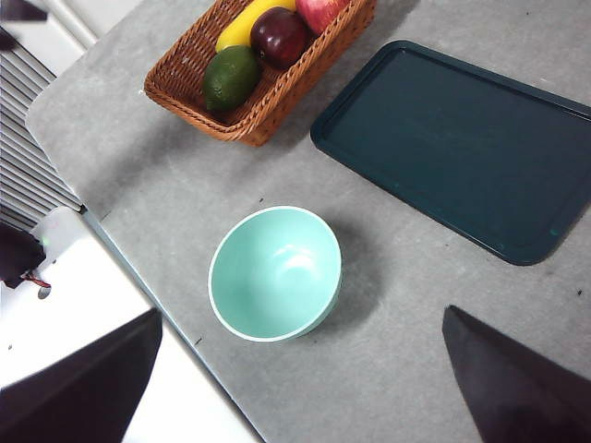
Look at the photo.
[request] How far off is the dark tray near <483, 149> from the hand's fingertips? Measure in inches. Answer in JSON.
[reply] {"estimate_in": 13.0}
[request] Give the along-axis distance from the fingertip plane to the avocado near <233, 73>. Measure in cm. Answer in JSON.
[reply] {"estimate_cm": 38.5}
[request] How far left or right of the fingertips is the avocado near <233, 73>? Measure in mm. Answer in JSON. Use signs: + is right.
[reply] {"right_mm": -77}
